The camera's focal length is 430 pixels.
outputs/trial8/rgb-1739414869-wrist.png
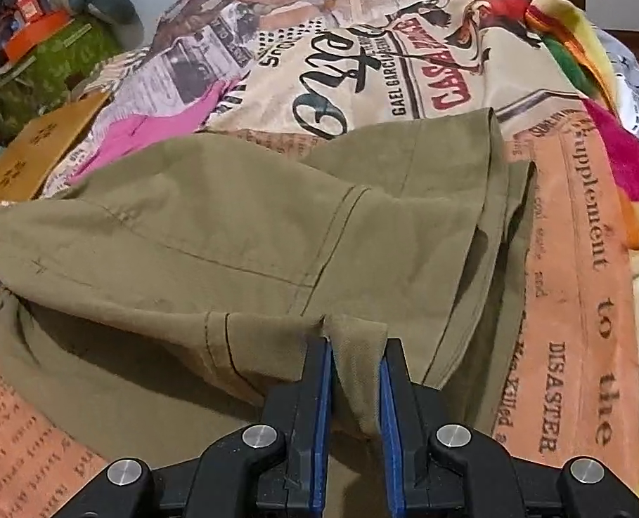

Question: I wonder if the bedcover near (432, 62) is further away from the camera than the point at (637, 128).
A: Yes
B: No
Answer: A

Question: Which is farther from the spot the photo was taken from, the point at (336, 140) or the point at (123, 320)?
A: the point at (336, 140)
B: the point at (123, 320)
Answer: A

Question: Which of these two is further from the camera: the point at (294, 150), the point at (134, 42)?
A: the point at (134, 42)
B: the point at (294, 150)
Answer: A

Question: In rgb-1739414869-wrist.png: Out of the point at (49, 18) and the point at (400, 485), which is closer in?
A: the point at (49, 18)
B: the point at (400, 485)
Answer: B

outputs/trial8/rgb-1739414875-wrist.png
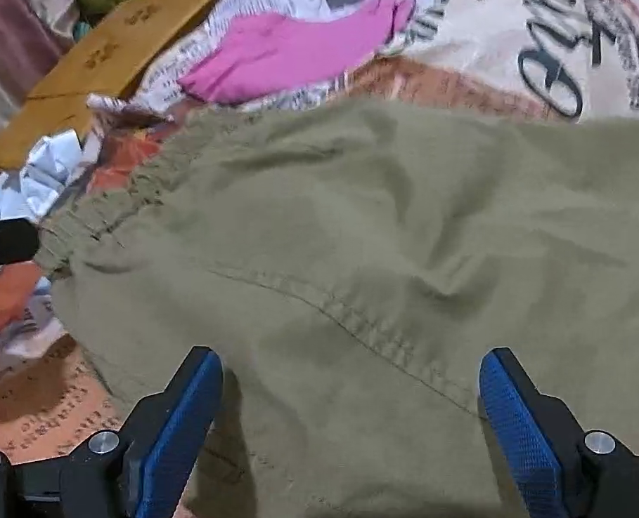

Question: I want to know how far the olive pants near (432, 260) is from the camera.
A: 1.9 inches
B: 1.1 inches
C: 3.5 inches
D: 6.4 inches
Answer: D

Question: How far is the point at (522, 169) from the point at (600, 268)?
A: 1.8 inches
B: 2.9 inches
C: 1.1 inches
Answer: B

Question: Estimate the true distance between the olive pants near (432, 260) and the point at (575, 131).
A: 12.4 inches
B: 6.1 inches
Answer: B

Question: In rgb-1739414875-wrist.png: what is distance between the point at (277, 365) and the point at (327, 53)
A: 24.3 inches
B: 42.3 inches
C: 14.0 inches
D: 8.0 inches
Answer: C

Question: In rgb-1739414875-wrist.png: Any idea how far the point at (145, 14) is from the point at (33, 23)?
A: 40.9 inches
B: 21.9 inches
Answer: A

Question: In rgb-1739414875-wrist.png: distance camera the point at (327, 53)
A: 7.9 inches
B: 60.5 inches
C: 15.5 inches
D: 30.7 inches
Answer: C

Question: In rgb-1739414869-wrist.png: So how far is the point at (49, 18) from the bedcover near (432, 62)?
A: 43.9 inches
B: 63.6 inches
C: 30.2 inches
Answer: B

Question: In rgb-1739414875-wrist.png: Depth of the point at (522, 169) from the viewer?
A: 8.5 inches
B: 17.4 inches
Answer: A

